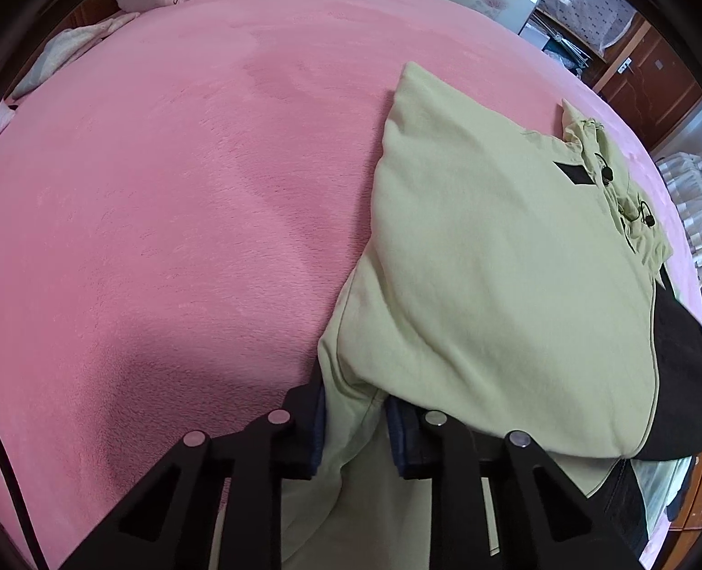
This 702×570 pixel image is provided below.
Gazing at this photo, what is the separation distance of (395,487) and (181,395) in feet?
0.326

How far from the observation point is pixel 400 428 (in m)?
0.079

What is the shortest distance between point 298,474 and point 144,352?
0.089m

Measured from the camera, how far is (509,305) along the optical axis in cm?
11.9

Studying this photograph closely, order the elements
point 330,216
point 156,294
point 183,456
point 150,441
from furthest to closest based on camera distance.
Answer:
point 330,216
point 156,294
point 150,441
point 183,456

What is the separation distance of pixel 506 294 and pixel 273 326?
0.109 m

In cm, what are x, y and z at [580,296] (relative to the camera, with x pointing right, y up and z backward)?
(14.6, -0.6, -13.5)

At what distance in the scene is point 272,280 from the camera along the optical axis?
0.124m

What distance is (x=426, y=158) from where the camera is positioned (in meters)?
0.148

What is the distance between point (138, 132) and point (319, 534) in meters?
0.278

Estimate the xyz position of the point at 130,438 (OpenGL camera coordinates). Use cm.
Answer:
(-10.1, -6.8, -8.3)

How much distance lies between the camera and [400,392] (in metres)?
0.092

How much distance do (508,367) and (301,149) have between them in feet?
0.535

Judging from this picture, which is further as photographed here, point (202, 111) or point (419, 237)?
point (202, 111)

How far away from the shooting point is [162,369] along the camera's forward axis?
9.9cm

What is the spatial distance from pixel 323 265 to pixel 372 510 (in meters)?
0.116

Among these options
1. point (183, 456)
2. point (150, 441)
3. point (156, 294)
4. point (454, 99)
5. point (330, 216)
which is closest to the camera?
point (183, 456)

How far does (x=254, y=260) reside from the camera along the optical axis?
0.125 m

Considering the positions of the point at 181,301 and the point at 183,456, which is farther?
the point at 181,301

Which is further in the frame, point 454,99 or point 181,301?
point 454,99

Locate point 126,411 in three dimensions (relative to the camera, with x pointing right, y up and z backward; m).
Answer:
(-0.103, -0.056, -0.087)

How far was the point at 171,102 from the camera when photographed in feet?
0.515

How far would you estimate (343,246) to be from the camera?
0.135 metres
